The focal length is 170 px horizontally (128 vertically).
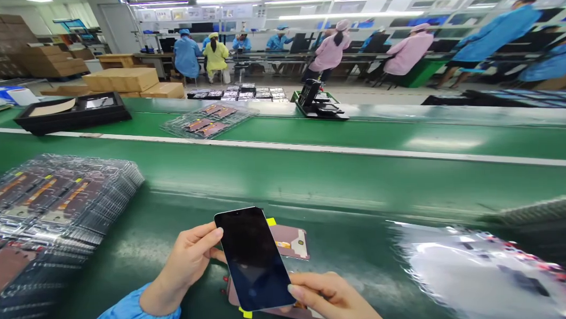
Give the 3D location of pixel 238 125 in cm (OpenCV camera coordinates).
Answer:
(-20.4, -21.6, 78.4)

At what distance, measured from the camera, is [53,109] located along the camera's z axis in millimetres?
453

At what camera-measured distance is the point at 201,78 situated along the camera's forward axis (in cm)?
386.2

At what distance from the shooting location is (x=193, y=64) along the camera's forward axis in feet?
9.554

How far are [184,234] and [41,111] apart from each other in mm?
1071

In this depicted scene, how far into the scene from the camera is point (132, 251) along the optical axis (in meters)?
0.262

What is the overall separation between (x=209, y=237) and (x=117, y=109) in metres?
0.903

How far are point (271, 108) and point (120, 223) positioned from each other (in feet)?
3.242

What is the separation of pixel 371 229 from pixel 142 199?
56.3 centimetres

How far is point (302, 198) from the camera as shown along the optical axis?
1.682ft

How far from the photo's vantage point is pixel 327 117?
3.301 feet

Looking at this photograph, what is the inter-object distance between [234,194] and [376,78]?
5355 millimetres

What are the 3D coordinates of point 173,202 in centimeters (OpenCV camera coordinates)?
(-27.4, 15.4, 37.1)

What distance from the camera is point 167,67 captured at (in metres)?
3.222

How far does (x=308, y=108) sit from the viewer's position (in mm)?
1196

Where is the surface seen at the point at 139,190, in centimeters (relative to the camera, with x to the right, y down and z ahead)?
(-39.2, 12.1, 36.9)

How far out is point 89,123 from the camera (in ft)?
1.724
